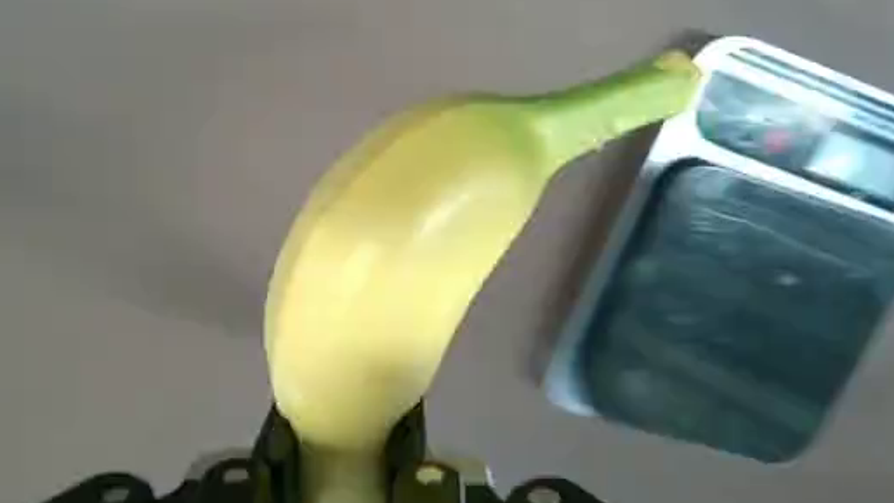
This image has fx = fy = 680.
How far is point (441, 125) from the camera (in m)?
0.130
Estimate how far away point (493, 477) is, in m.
0.386
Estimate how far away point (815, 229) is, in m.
0.329
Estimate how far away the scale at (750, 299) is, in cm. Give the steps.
Physical span ~ 20.1 cm
Edges: (658, 434), (839, 73)
Span in pixels = sqrt((839 - 658)**2 + (434 - 73)**2) = 404 px
Depth = focal length * physical span / span in pixels = 680 * 20.1 / 404 = 33.8 cm
